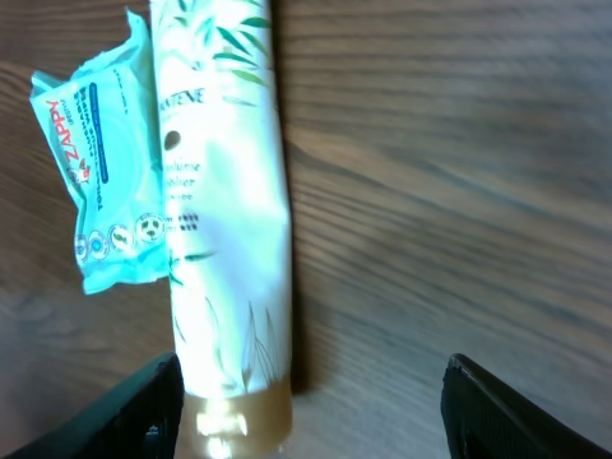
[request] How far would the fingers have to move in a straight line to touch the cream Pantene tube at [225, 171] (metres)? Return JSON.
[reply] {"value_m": 0.092}
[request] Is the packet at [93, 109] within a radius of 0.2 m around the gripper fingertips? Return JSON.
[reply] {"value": true}
